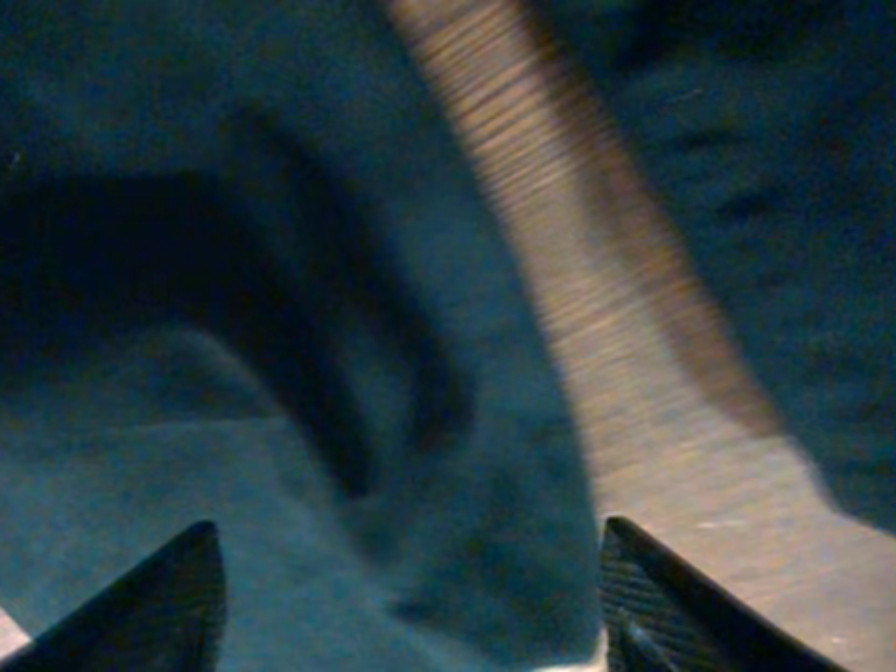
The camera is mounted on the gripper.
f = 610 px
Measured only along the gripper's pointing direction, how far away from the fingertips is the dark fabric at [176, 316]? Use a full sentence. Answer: The forward distance from the fingertips along the tool axis to the dark fabric at [176, 316] is 5.2 cm.
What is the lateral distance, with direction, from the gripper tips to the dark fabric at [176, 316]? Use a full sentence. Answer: Compared with the fingertips, the dark fabric at [176, 316] sits off to the side by 5.2 cm left.
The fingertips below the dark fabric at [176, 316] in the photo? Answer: Yes.
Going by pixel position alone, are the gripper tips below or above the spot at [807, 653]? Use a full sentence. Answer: The gripper tips appear above the spot at [807, 653] in the image.
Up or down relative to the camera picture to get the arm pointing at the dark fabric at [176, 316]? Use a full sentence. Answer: In this camera frame, the fingers aim at the dark fabric at [176, 316] once they move up.
